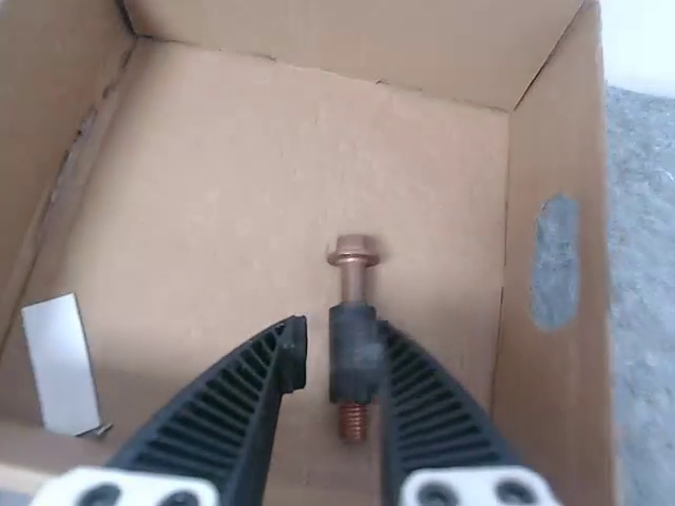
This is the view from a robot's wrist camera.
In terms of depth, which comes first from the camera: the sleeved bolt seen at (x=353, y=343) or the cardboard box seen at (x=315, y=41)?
the sleeved bolt
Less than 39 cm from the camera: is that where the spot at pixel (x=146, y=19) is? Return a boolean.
true
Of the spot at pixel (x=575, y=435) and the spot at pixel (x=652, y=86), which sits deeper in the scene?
the spot at pixel (x=652, y=86)
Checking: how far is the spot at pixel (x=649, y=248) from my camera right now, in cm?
approximately 21.8 cm
